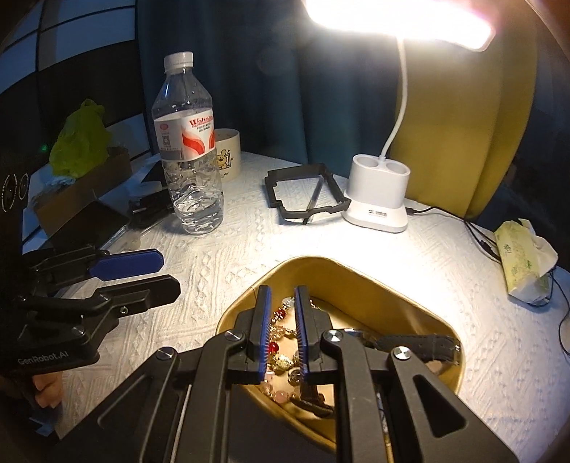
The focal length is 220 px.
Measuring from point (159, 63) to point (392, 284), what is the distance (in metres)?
0.689

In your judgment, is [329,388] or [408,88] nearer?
[329,388]

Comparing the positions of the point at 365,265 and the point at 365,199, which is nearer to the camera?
the point at 365,265

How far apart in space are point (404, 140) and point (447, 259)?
0.648ft

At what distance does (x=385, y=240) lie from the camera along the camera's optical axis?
275mm

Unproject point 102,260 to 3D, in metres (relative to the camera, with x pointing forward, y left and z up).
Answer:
(0.117, 0.129, -0.020)

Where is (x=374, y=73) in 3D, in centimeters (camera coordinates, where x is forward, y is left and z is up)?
(27.1, -14.5, 25.7)

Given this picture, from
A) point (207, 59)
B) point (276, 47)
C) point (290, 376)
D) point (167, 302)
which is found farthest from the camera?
point (207, 59)

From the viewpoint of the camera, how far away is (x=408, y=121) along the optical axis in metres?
0.279

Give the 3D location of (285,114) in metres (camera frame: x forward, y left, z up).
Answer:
(0.384, -0.002, 0.224)

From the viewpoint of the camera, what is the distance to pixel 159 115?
179mm

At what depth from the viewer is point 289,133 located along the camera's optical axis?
0.410m

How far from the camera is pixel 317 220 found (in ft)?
1.004

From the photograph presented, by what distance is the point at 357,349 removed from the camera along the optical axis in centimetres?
6.9

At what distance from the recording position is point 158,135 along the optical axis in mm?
195

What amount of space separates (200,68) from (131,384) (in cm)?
55.8

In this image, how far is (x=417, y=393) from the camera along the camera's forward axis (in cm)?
4.5

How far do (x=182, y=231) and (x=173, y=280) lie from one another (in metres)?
0.184

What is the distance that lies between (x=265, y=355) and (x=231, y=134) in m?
0.399

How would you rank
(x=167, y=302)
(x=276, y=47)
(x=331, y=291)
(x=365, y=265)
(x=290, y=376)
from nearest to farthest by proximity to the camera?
(x=167, y=302)
(x=290, y=376)
(x=331, y=291)
(x=365, y=265)
(x=276, y=47)

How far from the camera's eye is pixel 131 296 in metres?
0.099

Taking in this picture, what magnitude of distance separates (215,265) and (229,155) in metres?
0.213

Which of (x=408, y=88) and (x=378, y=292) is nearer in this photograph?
(x=378, y=292)
